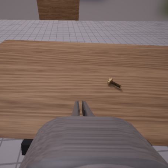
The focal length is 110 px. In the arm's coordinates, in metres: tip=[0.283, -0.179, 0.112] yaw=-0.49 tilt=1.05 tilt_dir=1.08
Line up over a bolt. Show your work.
Bolt: pixel (112, 82)
Spot straight below the gripper: (79, 117)
Gap right in the image ~ 0.067 m
Gap up in the image ~ 0.074 m
Image right, in the arm's axes = (cos(yaw), sin(yaw)) = (cos(-0.49), sin(-0.49)) = (0.882, -0.471)
Image up, in the arm's axes = (-sin(yaw), cos(yaw)) = (0.471, 0.882)
Move = gap right * image right + gap up * image up = 0.067 * (0.882, -0.471) + 0.074 * (0.471, 0.882) = (0.094, 0.034) m
New position = tip + move = (0.283, -0.179) + (0.094, 0.034) = (0.377, -0.145) m
Length of the move = sqrt(0.094**2 + 0.034**2) = 0.100 m
Lined up before moving (within 0.02 m)? 0.100 >= 0.02, so no
